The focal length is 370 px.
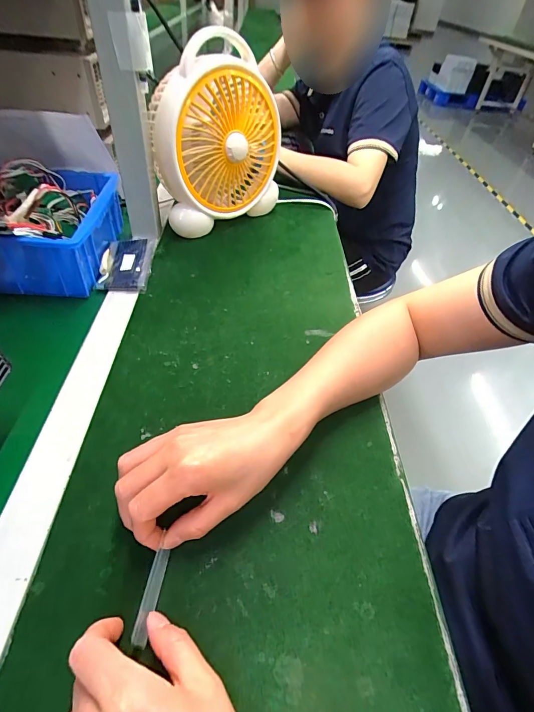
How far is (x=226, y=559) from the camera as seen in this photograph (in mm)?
285

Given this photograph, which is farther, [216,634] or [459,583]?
[459,583]

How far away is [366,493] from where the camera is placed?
33.0cm

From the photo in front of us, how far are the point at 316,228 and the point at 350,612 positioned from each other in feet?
1.860

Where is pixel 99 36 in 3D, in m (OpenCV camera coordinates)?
(-0.194, -0.370, 0.434)

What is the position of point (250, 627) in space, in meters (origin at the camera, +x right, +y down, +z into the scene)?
(-0.012, 0.188, 0.258)

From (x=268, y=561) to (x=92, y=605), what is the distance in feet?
0.414

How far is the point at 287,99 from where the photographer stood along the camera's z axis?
3.440 ft

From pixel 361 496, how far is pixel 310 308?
261mm

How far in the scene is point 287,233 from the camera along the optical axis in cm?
64.0

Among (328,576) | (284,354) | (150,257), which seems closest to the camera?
(328,576)

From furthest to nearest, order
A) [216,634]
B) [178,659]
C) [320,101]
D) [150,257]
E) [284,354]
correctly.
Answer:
[320,101]
[150,257]
[284,354]
[216,634]
[178,659]

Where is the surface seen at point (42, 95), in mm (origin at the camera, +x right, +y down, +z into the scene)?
(-369, -429, 615)

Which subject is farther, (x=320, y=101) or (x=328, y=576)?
(x=320, y=101)

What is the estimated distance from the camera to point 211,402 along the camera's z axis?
386 millimetres

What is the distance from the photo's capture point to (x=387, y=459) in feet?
1.162

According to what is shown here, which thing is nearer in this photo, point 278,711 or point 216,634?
point 278,711

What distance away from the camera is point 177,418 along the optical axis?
0.370 m

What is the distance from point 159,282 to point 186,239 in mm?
125

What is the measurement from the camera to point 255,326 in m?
0.469

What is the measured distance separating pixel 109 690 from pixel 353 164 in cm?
87.0

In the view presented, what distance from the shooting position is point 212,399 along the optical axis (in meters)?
0.390

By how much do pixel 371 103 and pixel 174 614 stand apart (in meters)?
0.896
